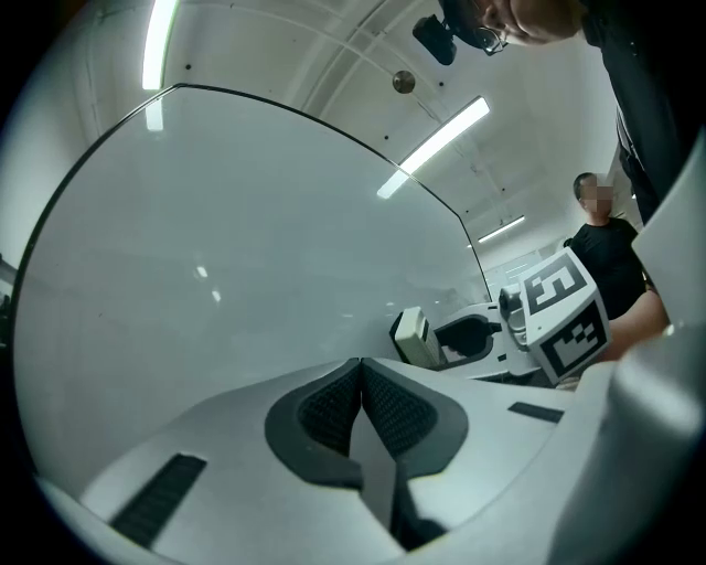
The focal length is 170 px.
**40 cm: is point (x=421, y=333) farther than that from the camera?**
no

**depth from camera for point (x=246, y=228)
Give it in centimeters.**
16.4 cm

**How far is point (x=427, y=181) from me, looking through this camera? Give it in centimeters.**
276.6 cm

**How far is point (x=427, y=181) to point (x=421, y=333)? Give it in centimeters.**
349.5 cm

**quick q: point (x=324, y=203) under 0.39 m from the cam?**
yes

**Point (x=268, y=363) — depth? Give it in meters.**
0.135 m

